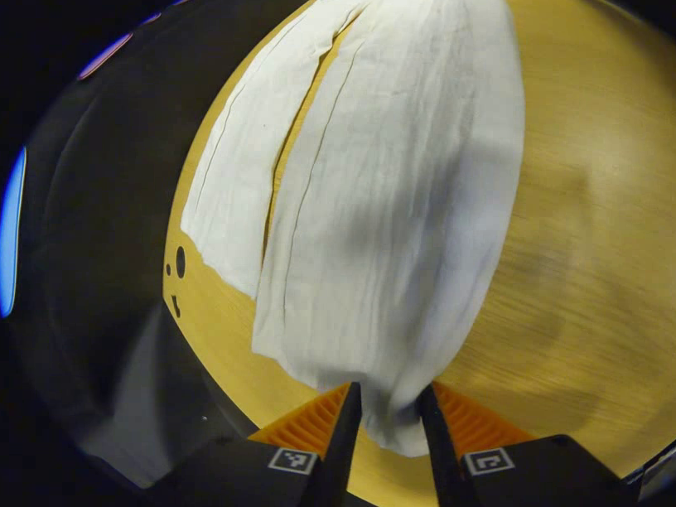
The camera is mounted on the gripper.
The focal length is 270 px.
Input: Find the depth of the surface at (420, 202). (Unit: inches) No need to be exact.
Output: About 5 in from the camera.
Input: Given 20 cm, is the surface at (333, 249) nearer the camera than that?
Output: yes
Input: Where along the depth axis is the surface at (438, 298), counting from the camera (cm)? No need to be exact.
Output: Roughly 11 cm.
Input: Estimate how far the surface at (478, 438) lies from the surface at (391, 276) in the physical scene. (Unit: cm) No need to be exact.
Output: The distance is about 9 cm.
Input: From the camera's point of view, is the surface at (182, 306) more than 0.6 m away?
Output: no
